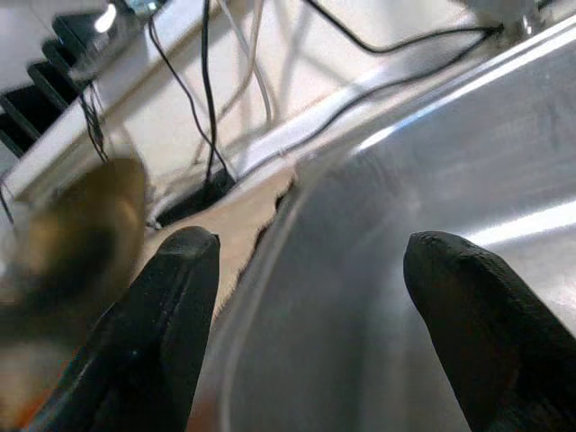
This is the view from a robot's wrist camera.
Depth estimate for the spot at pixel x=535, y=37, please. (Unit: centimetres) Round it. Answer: 32
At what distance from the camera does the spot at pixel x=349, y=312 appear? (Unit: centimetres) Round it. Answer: 34
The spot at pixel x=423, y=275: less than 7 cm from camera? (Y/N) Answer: N.
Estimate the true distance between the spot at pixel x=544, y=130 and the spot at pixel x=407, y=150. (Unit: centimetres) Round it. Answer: 12
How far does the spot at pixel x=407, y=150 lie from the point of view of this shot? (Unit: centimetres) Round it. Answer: 37
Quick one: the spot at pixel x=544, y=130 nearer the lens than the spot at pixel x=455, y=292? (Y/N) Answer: N.
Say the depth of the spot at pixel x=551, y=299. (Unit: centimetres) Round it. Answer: 32
